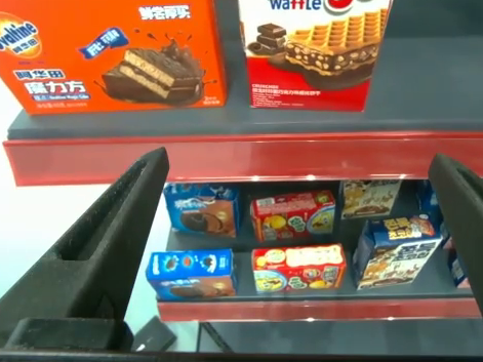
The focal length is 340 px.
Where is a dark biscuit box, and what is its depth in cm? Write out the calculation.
Position in the image: (202, 203)
Endpoints: (168, 210), (239, 210)
Size in pixels = 239 - 168 = 71 px
Actual size ≈ 13.9 cm
Depth = focal length · actual size / size in pixels = 340 · 13.9 / 71 = 66.6 cm
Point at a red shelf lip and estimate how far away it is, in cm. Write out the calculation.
Position in the image: (372, 155)
Endpoints: (301, 134), (302, 179)
Size in pixels = √((302 - 301)² + (179 - 134)²) = 45 px
Actual size ≈ 3.9 cm
Depth = focal length · actual size / size in pixels = 340 · 3.9 / 45 = 29.5 cm
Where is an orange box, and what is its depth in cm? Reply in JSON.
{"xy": [90, 52], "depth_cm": 25.2}
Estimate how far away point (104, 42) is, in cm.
24.6
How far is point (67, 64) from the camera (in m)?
0.260
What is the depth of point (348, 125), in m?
0.282
